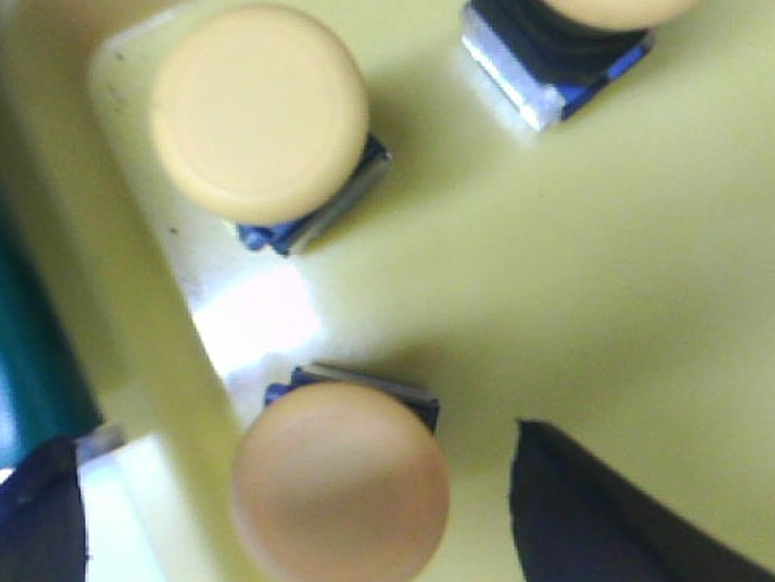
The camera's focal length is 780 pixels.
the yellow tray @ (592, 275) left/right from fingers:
8 cm right.
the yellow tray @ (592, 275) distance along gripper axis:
10 cm.
